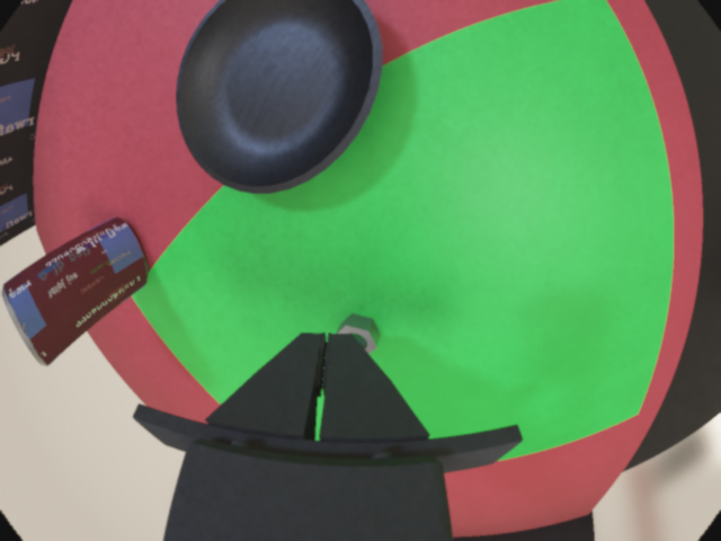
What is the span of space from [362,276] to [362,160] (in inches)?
2.04

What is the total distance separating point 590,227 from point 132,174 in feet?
0.886

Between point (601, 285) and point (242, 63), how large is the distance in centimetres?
19.1

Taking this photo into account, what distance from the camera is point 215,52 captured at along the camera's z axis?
3.10 inches

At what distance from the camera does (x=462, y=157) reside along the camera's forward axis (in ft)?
0.288

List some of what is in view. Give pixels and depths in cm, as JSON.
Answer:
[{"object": "bowl", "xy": [277, 89], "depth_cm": 8.7}, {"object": "nut", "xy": [363, 328], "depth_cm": 12.5}, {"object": "can", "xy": [80, 287], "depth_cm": 10.7}]

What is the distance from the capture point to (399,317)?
0.421 feet

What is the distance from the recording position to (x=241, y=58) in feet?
0.270

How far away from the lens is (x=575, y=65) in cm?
5.6

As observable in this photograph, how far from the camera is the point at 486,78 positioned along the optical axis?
7.1 centimetres

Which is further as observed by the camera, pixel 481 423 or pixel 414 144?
pixel 481 423

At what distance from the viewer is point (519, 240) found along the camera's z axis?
0.096 m

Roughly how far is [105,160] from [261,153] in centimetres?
17.9

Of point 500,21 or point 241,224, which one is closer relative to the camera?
point 500,21

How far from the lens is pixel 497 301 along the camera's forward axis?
0.111m

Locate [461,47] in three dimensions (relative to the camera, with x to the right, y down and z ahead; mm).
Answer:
(36, -79, 68)

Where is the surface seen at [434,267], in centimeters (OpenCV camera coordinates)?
(3.1, -0.1, 11.2)

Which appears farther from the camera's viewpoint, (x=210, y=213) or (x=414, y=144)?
(x=210, y=213)
